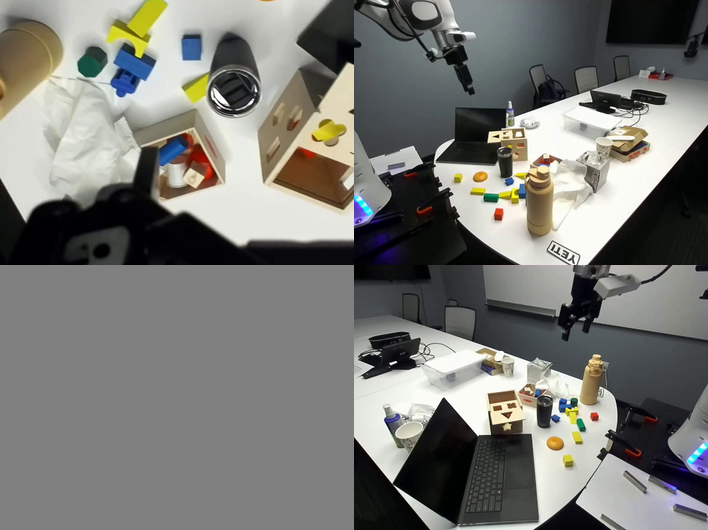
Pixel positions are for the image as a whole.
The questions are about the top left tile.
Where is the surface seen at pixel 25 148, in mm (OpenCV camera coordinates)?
(-304, 33, 755)

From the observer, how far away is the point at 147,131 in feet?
2.174

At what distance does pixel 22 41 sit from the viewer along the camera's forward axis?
54.2 cm

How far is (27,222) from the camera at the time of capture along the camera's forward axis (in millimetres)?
104

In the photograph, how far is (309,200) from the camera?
1.849 feet

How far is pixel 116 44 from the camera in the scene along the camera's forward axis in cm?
60.4

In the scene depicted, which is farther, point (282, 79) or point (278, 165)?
point (282, 79)

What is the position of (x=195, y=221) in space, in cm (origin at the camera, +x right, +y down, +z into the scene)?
(0.5, 2.3, 9.6)

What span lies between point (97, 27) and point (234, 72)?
257 mm

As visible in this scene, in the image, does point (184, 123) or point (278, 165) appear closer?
point (278, 165)

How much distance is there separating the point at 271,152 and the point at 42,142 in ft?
1.464

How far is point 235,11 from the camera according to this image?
1.797ft

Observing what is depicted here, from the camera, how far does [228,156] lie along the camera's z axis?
0.701 m

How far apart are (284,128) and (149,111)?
24.6 centimetres

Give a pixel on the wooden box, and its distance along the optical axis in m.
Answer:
(287, 137), 0.515 m

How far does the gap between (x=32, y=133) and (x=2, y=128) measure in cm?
6.0

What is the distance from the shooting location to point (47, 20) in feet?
1.963

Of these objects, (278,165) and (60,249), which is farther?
(278,165)
